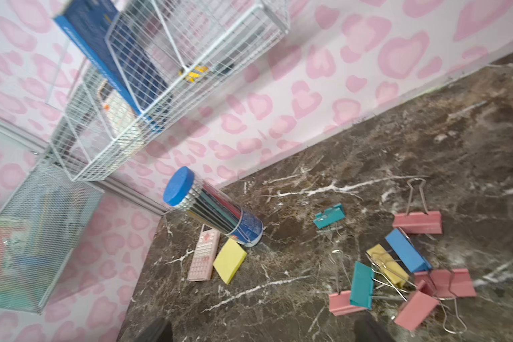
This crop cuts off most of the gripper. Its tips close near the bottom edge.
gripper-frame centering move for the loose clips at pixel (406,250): 0.181 meters to the right, then 0.087 meters down
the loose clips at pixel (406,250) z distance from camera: 0.279 meters
